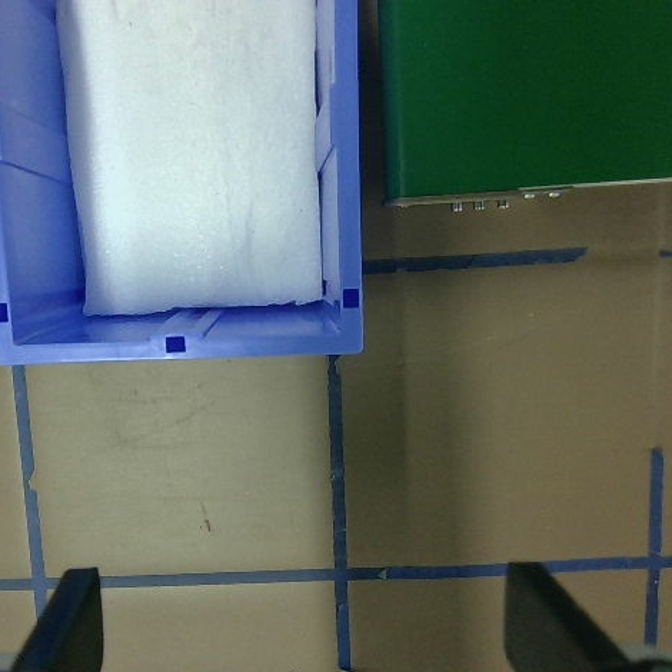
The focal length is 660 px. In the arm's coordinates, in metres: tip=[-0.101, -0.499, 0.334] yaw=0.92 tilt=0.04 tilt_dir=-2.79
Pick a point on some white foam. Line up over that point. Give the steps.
White foam: pixel (190, 103)
Going straight down, the gripper lands at: (281, 380)
Gap right in the picture: about -0.057 m
Gap up in the picture: about 0.193 m
Picture right, in the arm's axes = (cos(yaw), sin(yaw)) = (cos(0.92), sin(0.92)) = (0.606, 0.796)
Picture up, in the arm's axes = (-sin(yaw), cos(yaw)) = (-0.796, 0.606)
Move = gap right * picture right + gap up * picture up = -0.057 * (0.606, 0.796) + 0.193 * (-0.796, 0.606) = (-0.188, 0.072) m
Target = tip + move = (-0.101, -0.499) + (-0.188, 0.072) = (-0.289, -0.427) m
Length of the move = sqrt((-0.188)^2 + 0.072^2) = 0.201 m
Lined up before the move (within 0.02 m)? 0.201 >= 0.02, so no
